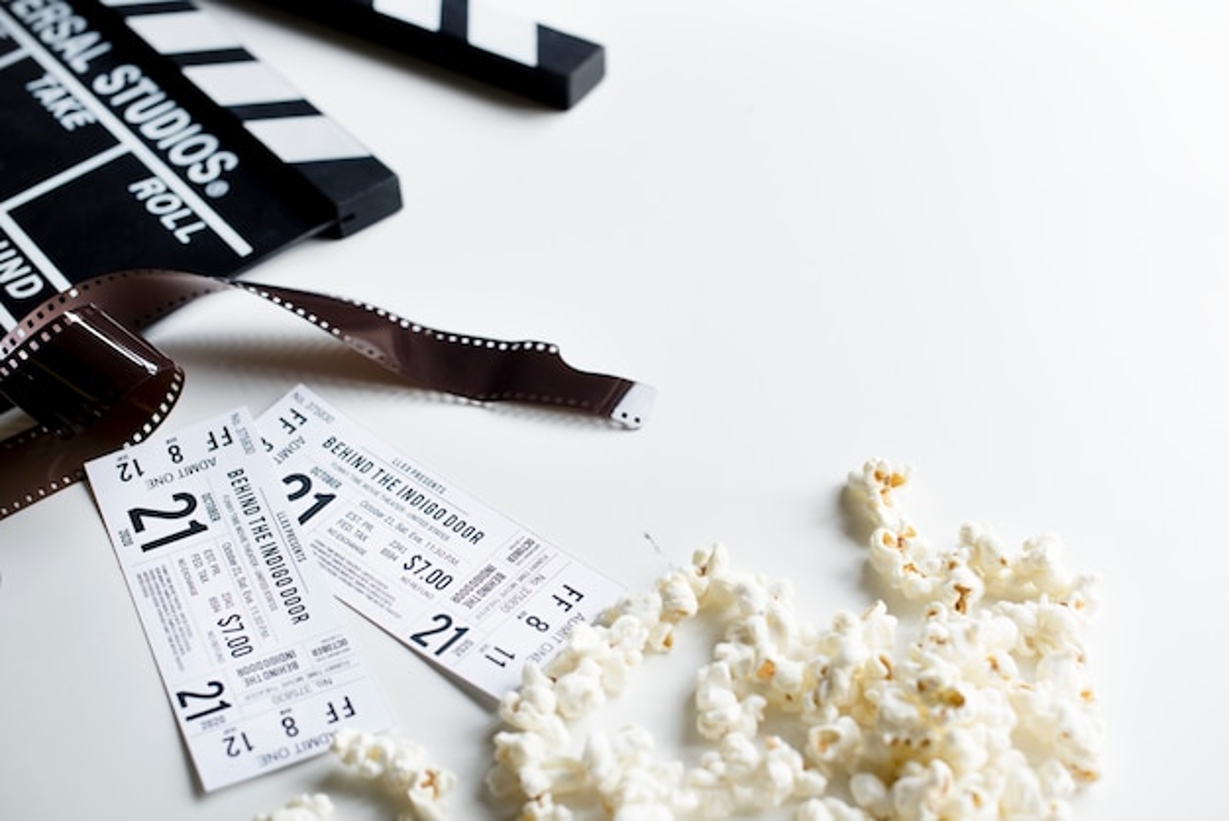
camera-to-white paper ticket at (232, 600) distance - 69.5 cm
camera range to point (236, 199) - 81.5 cm
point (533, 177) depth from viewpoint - 83.4 cm
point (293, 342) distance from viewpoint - 77.6 cm
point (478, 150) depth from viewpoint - 84.9 cm
